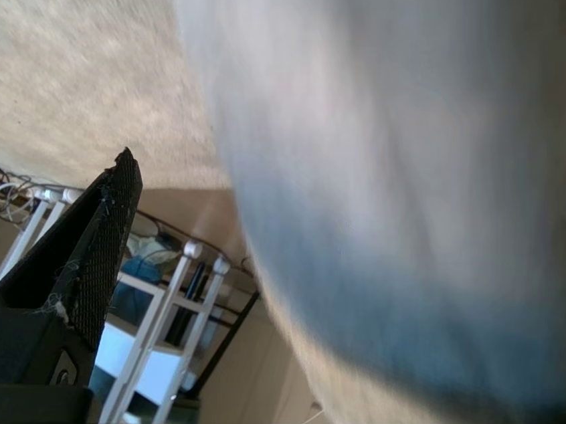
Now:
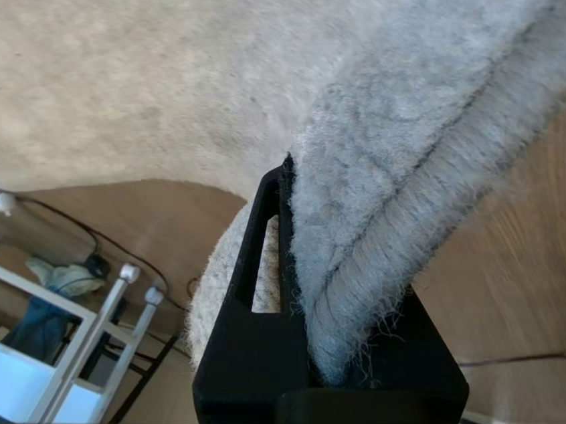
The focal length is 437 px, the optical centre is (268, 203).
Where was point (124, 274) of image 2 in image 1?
[187, 252]
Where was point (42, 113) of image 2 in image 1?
[59, 140]
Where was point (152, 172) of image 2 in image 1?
[166, 184]
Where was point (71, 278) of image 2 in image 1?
[152, 249]
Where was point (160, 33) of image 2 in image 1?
[101, 88]
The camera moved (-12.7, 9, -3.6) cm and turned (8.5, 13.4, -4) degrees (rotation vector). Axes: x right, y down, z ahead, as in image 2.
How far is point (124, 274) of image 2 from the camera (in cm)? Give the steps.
Match in image 1: (187, 252)
Lens distortion: small
Without the rotation = (187, 252) rotated by (-8.5, -13.4, 4) degrees = (64, 316)
Disparity in x = 64 - 124 = -60 px
Pixels from centre = 64 - 268 = -204 px
Depth = (focal length · move right - pixels from centre · move ahead) / disparity = (437 · (-12.7) - (-204) · (-3.6)) / (-60) = (-5549.9 - 734.4) / (-60) = -6284.3 / (-60) = 104.7 cm
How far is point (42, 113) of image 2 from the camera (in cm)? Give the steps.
Match in image 1: (59, 140)
Lens distortion: small
Without the rotation = (59, 140) rotated by (-8.5, -13.4, 4) degrees = (-77, 180)
Disparity in x = -77 - 42 = -119 px
Pixels from centre = -77 - 268 = -345 px
Depth = (focal length · move right - pixels from centre · move ahead) / disparity = (437 · (-12.7) - (-345) · (-3.6)) / (-119) = (-5549.9 - 1242) / (-119) = -6791.9 / (-119) = 57.1 cm
